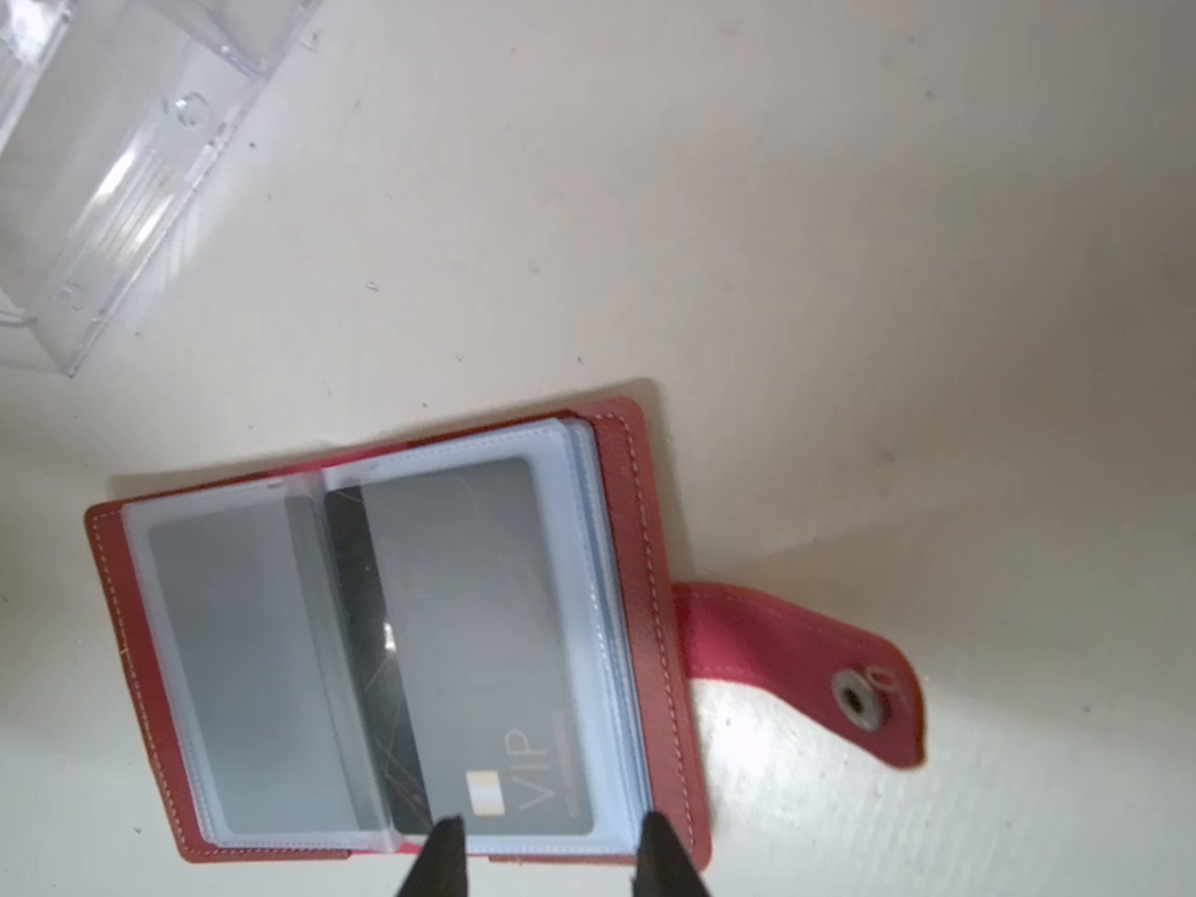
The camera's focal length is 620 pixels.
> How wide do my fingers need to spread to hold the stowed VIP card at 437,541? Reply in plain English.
The real-world width of the stowed VIP card at 437,541 is close to 0.055 m.
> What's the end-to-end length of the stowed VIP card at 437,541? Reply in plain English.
Judging from the image, the stowed VIP card at 437,541 is about 0.086 m long.
